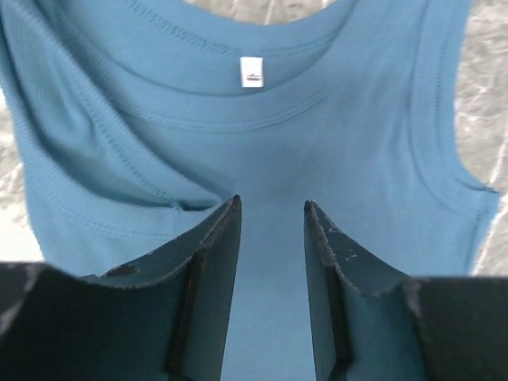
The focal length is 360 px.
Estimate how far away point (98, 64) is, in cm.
17.3
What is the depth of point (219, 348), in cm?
10.7
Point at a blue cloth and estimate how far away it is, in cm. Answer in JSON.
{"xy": [141, 131], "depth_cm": 18.5}
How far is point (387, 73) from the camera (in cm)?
22.3
